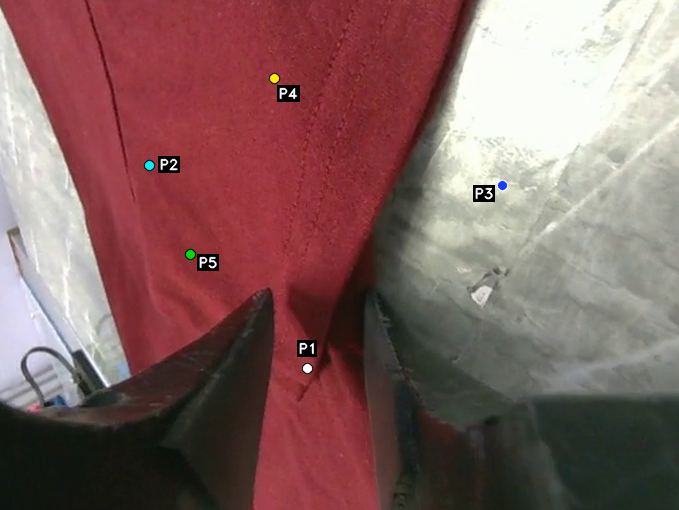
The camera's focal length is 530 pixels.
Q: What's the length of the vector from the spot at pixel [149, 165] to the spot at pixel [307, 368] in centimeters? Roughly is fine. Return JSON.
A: {"result_cm": 11}
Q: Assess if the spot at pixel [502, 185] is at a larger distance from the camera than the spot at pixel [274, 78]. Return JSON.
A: {"result": false}
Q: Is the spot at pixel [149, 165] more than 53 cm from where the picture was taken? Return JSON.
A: {"result": false}
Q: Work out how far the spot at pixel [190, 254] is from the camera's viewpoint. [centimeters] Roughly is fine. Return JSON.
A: {"result_cm": 22}
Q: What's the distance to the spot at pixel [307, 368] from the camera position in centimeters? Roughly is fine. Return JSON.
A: {"result_cm": 17}
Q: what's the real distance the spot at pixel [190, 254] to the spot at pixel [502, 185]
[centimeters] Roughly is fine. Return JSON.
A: {"result_cm": 15}
